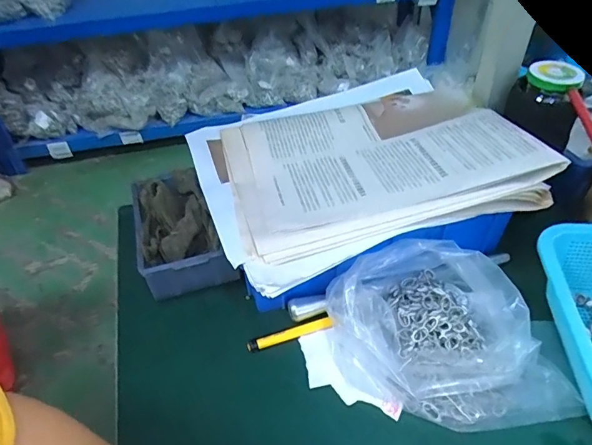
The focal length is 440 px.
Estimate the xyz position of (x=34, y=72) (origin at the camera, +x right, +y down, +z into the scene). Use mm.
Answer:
(-1230, -704, 2056)

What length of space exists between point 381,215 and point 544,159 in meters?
0.152

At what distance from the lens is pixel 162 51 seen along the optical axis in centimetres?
158.8

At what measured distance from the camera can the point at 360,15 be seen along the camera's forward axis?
1.653m

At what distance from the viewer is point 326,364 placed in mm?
384

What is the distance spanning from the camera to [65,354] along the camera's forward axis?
1.268 metres

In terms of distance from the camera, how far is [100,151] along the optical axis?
2167 mm

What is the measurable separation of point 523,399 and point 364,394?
0.127 metres

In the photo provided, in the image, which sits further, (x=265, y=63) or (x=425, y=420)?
(x=265, y=63)

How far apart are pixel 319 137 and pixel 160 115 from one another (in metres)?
1.578

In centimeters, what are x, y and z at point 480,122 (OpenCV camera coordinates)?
(18.1, -9.8, 42.9)

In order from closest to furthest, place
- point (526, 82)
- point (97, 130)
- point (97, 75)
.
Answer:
point (526, 82), point (97, 75), point (97, 130)

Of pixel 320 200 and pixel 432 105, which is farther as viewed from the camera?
pixel 432 105

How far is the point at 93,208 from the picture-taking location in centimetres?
169.6

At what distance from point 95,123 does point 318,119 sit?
186.4 cm

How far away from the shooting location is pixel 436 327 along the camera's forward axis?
0.373 metres

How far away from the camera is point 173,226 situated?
1.454 ft

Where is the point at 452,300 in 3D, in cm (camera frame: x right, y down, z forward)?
(14.0, 6.9, 39.0)

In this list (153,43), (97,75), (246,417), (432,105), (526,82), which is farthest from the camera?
(97,75)

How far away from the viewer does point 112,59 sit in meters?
1.631

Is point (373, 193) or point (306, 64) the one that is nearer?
point (373, 193)

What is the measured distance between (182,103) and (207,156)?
4.877ft

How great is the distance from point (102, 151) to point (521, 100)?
210.3 cm
